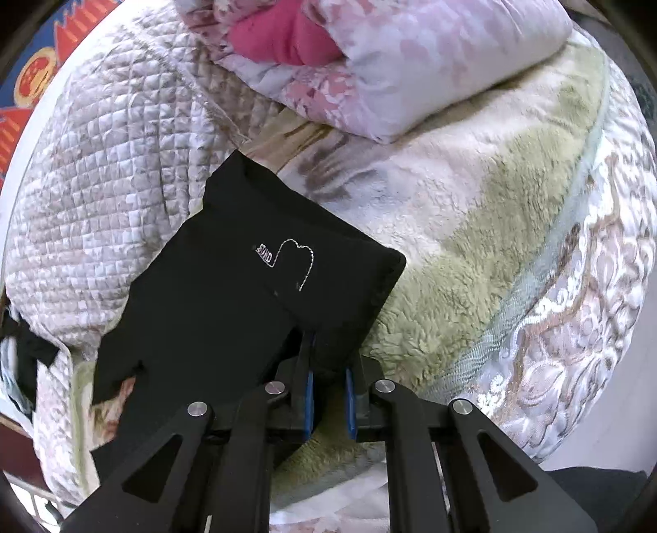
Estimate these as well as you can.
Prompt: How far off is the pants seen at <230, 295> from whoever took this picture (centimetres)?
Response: 18.9 cm

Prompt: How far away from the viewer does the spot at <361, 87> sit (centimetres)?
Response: 15.8 cm

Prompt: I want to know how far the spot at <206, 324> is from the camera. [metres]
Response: 0.196 m

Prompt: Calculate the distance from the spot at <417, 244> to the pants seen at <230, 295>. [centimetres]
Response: 14.2 cm

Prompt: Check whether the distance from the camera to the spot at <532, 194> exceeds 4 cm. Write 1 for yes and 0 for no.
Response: 1

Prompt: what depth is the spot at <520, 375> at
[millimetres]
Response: 87 mm

